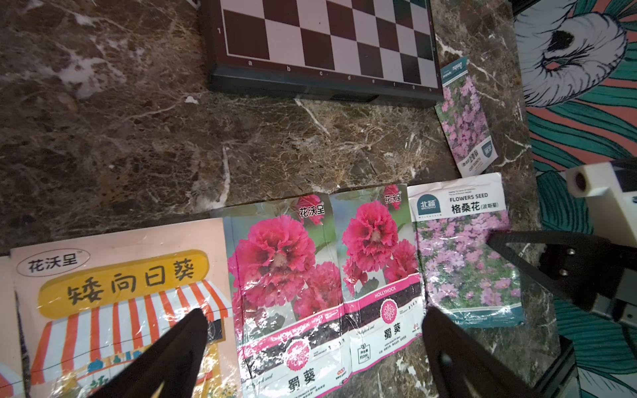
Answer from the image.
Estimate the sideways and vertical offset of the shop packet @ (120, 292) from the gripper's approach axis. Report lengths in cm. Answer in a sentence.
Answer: In the end effector's frame, pointing the fingers straight at the shop packet @ (120, 292) calls for a shift of 12.6 centimetres left and 3.2 centimetres down.
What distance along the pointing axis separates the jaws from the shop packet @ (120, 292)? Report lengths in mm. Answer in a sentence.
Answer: The remaining forward travel before the fingers are even with the shop packet @ (120, 292) is 40 millimetres.
